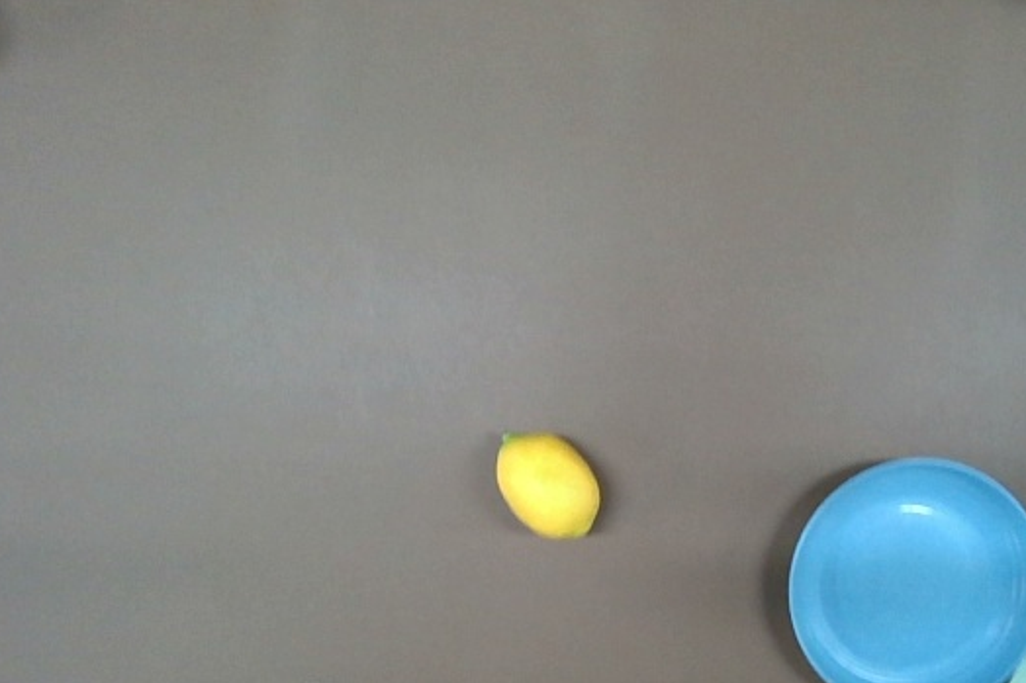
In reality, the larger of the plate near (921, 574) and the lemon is the plate.
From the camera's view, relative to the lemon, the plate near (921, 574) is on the right.
